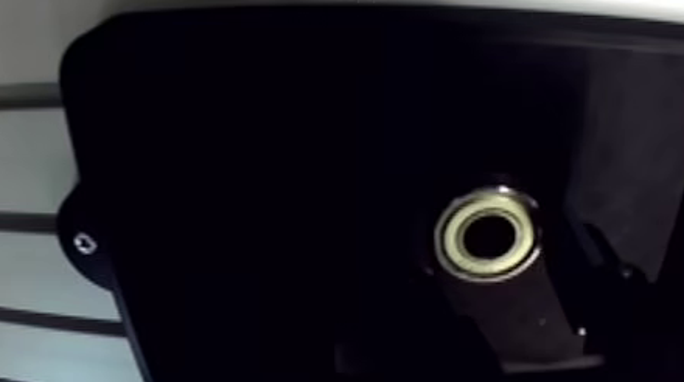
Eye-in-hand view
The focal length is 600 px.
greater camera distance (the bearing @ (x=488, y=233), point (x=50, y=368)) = point (x=50, y=368)
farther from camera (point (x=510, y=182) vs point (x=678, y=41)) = point (x=510, y=182)
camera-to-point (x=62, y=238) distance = 19.2 cm
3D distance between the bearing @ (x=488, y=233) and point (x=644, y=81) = 6.5 cm
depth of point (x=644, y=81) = 15.3 cm
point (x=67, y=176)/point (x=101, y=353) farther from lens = point (x=101, y=353)
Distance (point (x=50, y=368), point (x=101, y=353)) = 3.6 cm
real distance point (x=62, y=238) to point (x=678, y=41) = 20.2 cm
